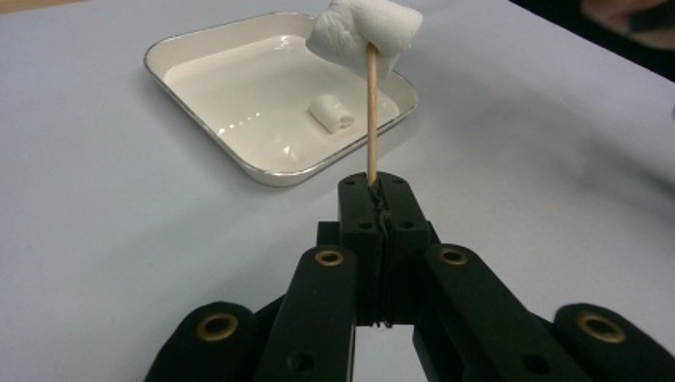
I need the width of the marshmallow seen at 328,110. In millimeters, please. Roughly is fine. Digits only. 28
what's the real distance the shallow white square tray seen at 238,70 to the marshmallow seen at 328,110
In millimeters, please. Roughly is fine. Digits only. 81
Find the distance between the marshmallow seen at 328,110 and the camera. In millimeters, please. Roughly is fine. Digits only. 239
